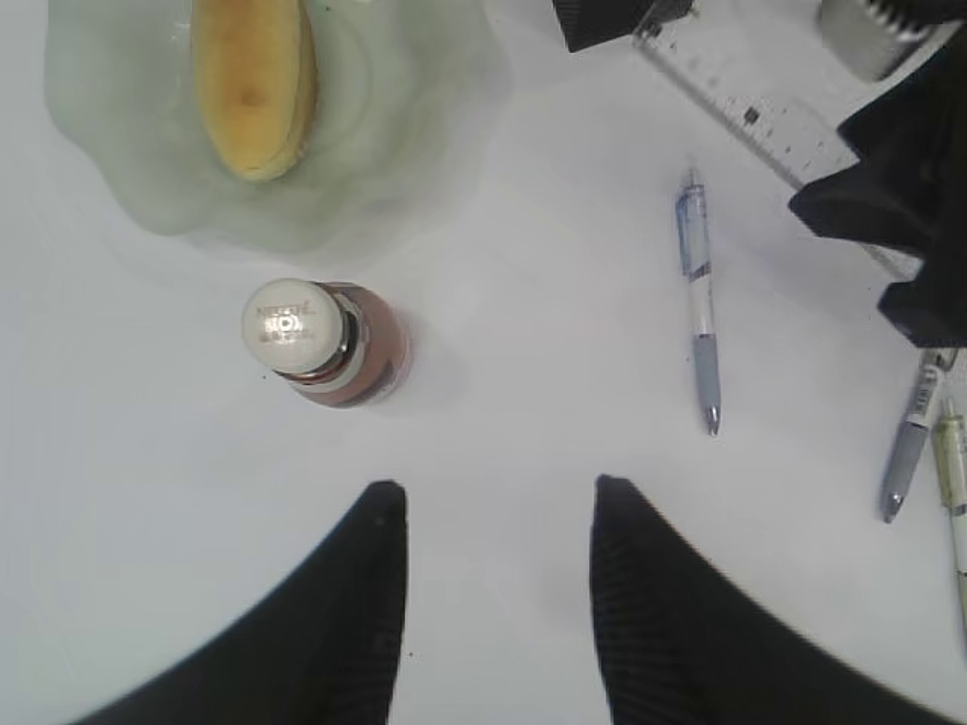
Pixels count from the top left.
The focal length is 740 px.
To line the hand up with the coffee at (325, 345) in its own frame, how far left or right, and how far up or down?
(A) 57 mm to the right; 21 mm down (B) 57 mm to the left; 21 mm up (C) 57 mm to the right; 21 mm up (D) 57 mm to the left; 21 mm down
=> (D)
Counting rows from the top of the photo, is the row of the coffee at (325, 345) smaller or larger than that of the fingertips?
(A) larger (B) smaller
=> (B)
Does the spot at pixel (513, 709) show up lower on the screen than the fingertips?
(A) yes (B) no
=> (A)
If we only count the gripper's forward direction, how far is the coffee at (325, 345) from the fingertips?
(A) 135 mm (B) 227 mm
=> (A)
